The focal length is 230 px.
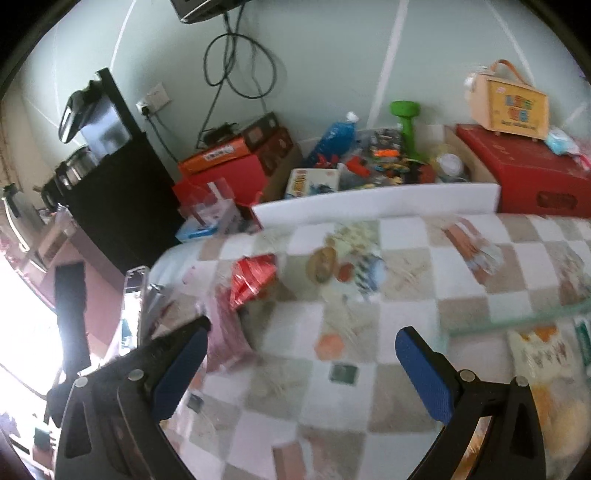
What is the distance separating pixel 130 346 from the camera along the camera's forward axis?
10.86 inches

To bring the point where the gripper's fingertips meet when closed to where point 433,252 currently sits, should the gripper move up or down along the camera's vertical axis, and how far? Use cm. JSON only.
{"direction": "up", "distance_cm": 4.5}

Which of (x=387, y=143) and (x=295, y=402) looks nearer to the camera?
(x=295, y=402)

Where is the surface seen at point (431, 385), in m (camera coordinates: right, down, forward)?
(0.050, 0.048, 0.066)

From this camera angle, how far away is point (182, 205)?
46.7 cm

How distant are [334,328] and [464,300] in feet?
0.47

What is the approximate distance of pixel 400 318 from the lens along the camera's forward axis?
8.10 inches

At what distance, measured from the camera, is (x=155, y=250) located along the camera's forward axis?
522 mm

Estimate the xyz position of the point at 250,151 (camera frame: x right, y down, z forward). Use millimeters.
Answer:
(-105, -236, 442)

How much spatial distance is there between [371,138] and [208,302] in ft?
1.54

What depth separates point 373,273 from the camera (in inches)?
9.74

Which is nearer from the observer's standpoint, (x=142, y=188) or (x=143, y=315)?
(x=143, y=315)

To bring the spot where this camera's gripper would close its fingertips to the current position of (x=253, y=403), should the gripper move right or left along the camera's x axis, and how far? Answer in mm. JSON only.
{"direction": "left", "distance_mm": 47}

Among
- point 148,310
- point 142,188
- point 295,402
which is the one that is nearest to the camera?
point 295,402

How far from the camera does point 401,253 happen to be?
0.812 feet

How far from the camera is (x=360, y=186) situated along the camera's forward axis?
423mm

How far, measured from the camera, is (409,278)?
0.743ft

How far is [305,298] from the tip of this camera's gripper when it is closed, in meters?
0.13

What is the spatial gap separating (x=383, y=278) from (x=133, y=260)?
22.18 inches

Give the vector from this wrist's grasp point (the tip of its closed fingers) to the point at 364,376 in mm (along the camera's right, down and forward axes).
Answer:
(57, 68, 52)

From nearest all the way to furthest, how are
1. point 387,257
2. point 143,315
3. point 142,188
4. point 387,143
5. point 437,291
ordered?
point 437,291 < point 387,257 < point 143,315 < point 387,143 < point 142,188

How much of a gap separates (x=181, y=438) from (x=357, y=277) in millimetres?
286

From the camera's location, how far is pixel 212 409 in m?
0.20

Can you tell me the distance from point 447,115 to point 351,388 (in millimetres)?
612

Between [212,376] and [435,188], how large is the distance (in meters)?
0.38

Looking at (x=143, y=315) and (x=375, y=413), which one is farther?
(x=143, y=315)

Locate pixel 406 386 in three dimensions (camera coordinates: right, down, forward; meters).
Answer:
(0.093, 0.109, 0.160)
